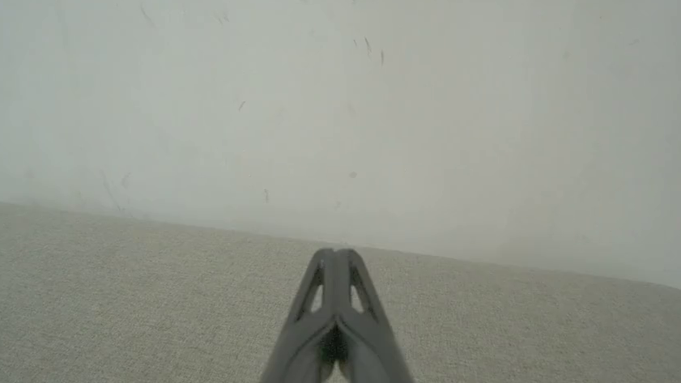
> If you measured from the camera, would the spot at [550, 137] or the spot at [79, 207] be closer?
The spot at [550, 137].
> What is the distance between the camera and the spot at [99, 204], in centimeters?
~65.2 cm.
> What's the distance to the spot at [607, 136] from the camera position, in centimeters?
~46.8 cm.
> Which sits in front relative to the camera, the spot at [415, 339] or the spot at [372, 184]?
The spot at [415, 339].
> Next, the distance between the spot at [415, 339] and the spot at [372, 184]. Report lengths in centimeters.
~27.5 cm.
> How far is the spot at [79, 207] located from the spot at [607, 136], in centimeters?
~77.9 cm.
